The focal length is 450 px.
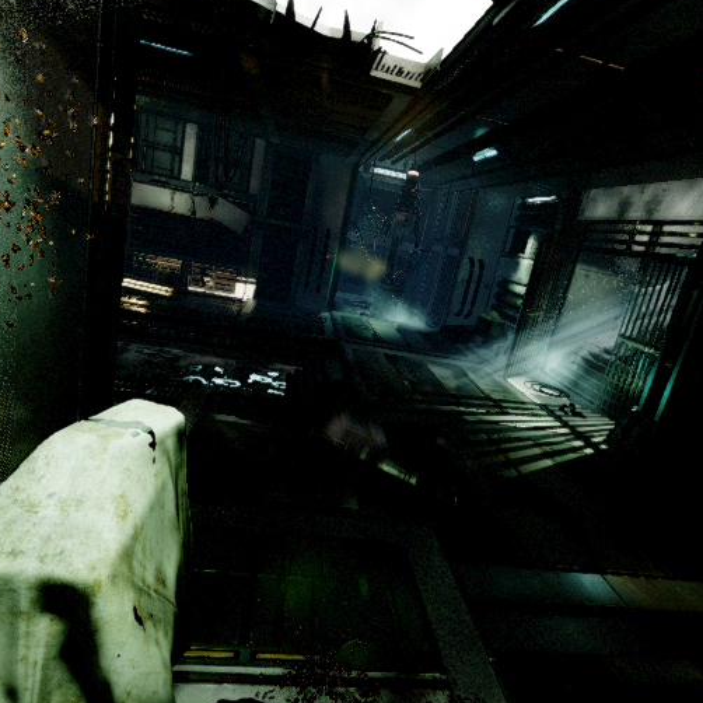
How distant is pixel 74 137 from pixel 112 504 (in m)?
1.56

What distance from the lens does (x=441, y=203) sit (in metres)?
16.3

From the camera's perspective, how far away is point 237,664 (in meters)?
1.90

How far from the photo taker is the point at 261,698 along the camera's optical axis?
5.87ft

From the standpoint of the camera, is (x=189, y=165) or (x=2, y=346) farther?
(x=189, y=165)

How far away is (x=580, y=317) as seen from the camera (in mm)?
10635

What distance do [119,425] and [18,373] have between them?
59cm

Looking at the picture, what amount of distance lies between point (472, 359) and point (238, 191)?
7.71 meters

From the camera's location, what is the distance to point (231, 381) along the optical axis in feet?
29.6

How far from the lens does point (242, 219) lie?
12.4 metres

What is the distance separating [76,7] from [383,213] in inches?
598

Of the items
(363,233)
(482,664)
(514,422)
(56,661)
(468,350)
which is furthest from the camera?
(363,233)

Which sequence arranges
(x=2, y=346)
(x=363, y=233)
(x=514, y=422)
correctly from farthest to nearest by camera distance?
(x=363, y=233)
(x=514, y=422)
(x=2, y=346)

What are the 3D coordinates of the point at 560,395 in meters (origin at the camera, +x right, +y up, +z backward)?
(4.37, -0.89, -9.28)

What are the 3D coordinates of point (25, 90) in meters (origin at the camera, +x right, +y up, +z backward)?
(-1.13, 0.91, -1.55)

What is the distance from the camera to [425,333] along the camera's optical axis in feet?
41.9

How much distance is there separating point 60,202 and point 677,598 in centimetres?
522

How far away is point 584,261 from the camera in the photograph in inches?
403

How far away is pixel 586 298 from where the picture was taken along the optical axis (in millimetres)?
10517

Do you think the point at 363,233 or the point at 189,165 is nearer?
the point at 189,165

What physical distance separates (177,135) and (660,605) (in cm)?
1320

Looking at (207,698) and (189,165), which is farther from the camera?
(189,165)

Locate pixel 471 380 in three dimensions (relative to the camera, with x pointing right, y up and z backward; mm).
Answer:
(2439, -557, -9062)
